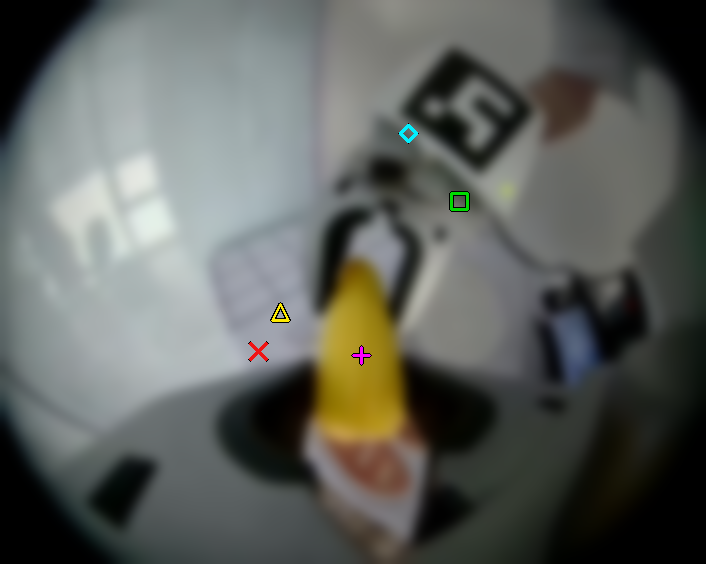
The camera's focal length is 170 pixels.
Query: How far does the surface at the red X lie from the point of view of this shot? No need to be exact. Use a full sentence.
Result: The surface at the red X has a depth from the camera of 6 inches.
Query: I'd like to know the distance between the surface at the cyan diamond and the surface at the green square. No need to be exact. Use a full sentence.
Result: distance from the surface at the cyan diamond to the surface at the green square is roughly 2 inches
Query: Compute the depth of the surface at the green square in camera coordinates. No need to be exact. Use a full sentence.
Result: The camera depth at the surface at the green square is 3 inches.
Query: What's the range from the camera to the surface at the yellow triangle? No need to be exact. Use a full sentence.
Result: The camera is separated from the surface at the yellow triangle by 8 inches.
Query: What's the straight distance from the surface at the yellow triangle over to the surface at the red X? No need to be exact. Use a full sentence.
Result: The surface at the yellow triangle and the surface at the red X are 2 inches apart.
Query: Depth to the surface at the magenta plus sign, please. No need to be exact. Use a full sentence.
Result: In camera coordinates, the surface at the magenta plus sign has a depth of 3 inches.
